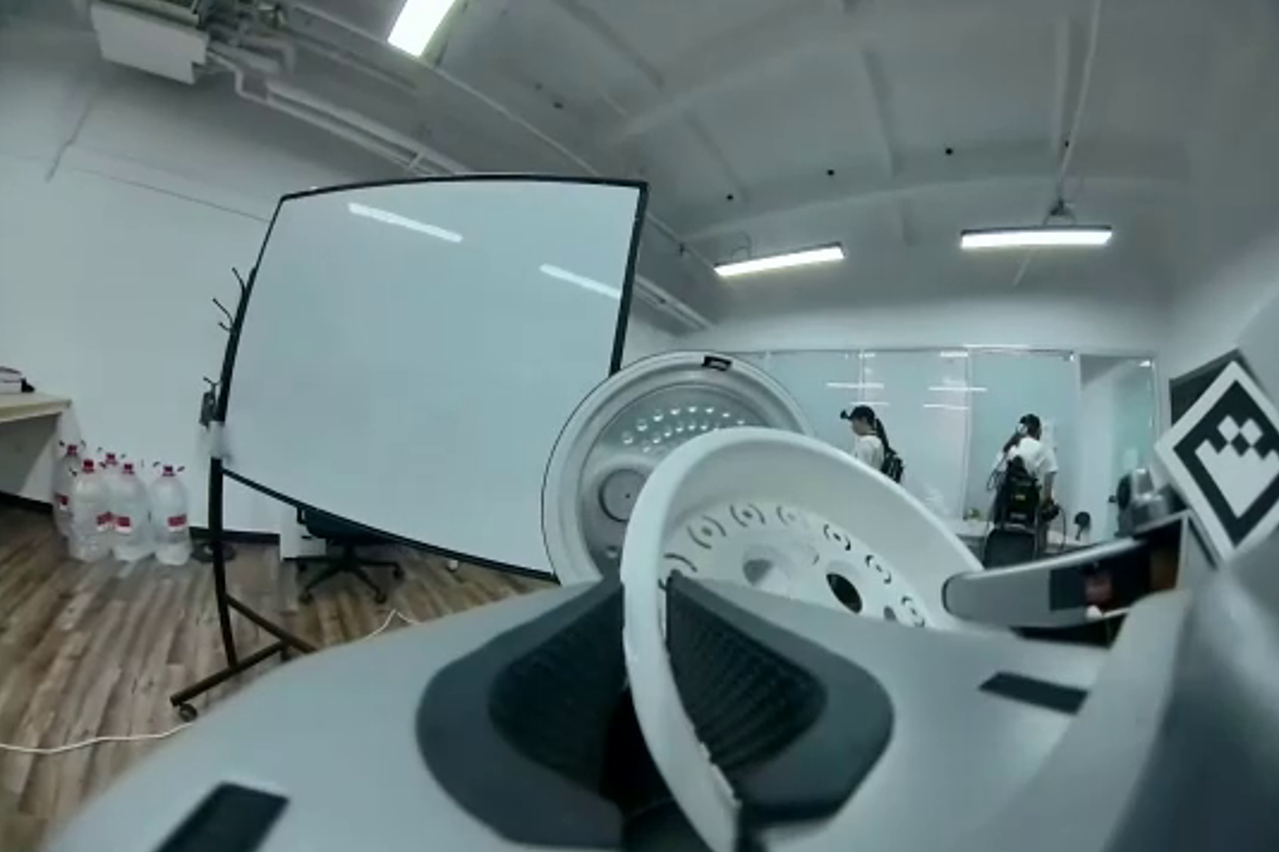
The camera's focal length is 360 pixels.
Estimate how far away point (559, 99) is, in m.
2.467
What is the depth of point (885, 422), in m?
3.235
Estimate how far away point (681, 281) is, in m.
4.550
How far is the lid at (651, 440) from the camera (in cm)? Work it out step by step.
Real size ≈ 22.9 cm
Edges: (541, 519), (756, 367)
Size in pixels = √((756 − 541)² + (519 − 367)²) = 263 px
Depth = focal length × real size ÷ size in pixels = 360 × 22.9 ÷ 263 = 31.3 cm
